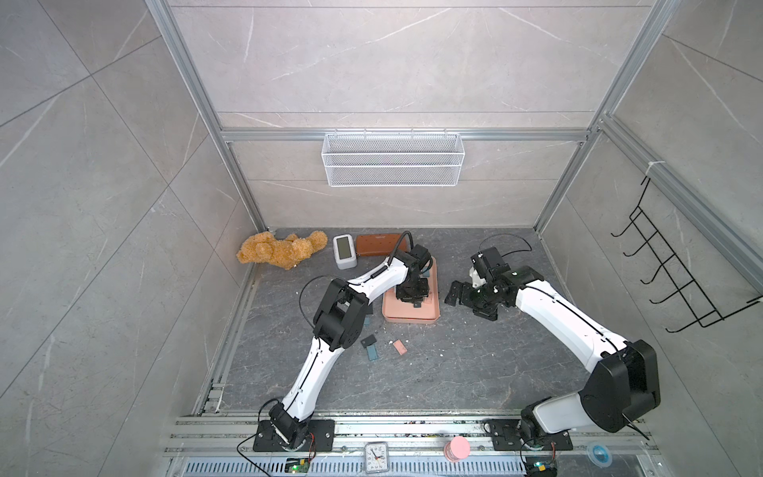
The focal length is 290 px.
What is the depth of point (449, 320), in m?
0.970
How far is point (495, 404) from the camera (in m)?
0.808
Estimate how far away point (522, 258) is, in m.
1.145
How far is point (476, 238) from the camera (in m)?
1.206
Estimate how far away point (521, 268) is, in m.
0.619
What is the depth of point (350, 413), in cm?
81.0
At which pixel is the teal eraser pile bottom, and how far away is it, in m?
(372, 354), 0.887 m
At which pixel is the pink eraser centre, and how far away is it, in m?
(401, 349), 0.897 m
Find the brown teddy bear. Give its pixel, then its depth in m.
(287, 253), 1.008 m
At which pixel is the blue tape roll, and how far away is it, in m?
(599, 454), 0.731 m
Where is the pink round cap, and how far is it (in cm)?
(458, 448), 65.4 cm
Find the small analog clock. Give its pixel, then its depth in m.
(376, 454), 0.712 m
